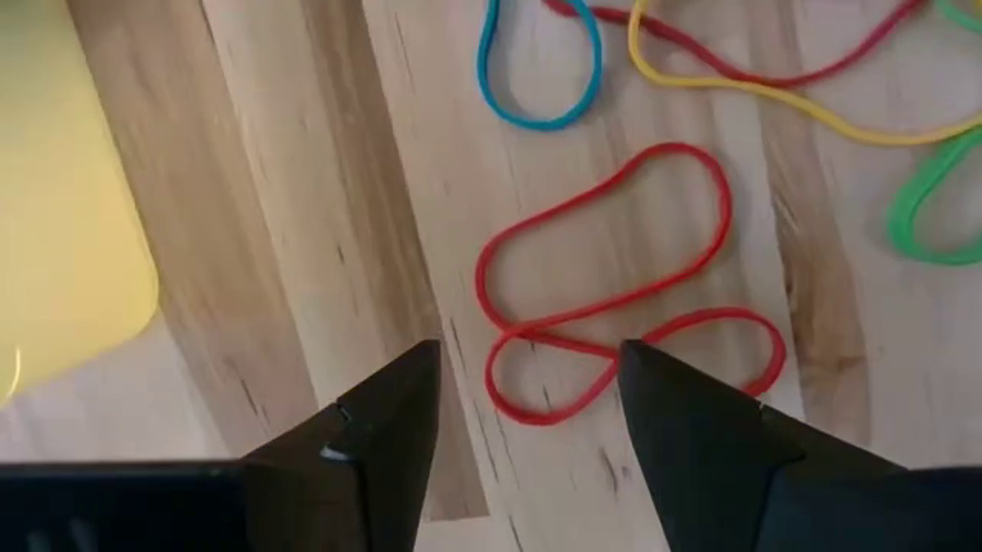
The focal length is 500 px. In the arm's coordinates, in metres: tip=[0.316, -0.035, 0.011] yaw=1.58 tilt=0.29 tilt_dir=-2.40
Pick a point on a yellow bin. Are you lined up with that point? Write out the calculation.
Yellow bin: pixel (77, 266)
Going straight down, the gripper lands at: (548, 345)
Gap right in the picture ≈ -0.122 m
Gap up in the picture ≈ 0.020 m
Picture right, in the arm's axes = (cos(yaw), sin(yaw)) = (cos(1.58), sin(1.58)) = (-0.009, 1.000)
Picture up, in the arm's axes = (-sin(yaw), cos(yaw)) = (-1.000, -0.009)
Move = gap right × picture right + gap up × picture up = -0.122 × (-0.009, 1.000) + 0.020 × (-1.000, -0.009) = (-0.019, -0.122) m
Goal = tip + move = (0.316, -0.035) + (-0.019, -0.122) = (0.297, -0.157) m
Distance to move = √((-0.019)² + (-0.122)²) = 0.123 m
Lined up (within 0.02 m)? 0.123 ≥ 0.02, so no
